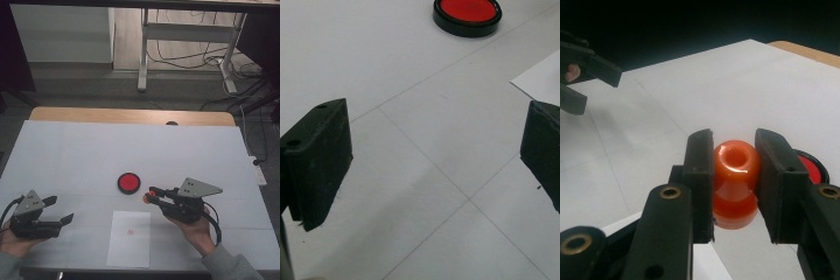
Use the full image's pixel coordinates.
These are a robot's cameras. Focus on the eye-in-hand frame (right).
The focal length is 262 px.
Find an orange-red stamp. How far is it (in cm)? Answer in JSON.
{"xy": [734, 172], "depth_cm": 9.1}
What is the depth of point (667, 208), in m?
0.064
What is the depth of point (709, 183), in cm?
7.5
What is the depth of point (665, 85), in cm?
43.3
